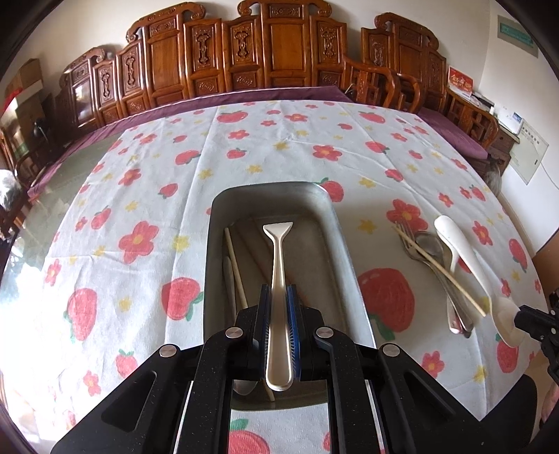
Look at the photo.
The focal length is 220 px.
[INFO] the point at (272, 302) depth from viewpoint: 11.6 cm.
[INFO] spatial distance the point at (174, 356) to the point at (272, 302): 6.4 cm.
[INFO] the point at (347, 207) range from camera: 28.2 cm.
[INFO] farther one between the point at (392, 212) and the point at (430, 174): The point at (430, 174).
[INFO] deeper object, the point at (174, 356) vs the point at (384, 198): The point at (384, 198).
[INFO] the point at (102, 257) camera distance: 23.4 cm.
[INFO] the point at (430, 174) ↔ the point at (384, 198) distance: 16.8 cm.
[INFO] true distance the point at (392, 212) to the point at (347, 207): 7.1 cm.
